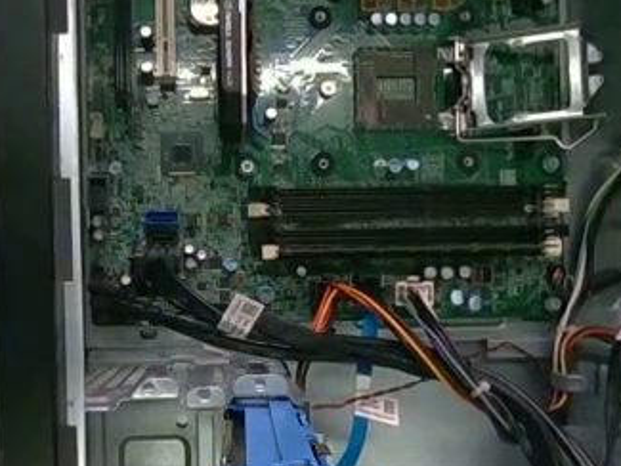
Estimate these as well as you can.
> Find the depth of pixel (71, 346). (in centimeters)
22.5 cm.
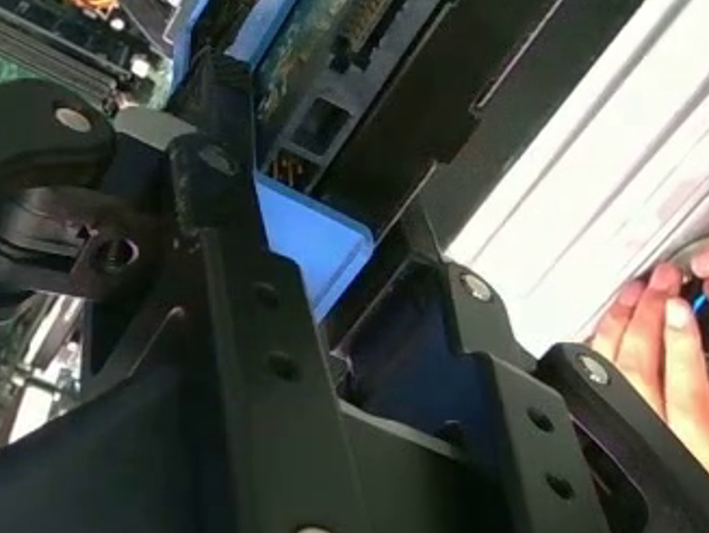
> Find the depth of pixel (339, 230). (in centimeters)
13.0 cm.
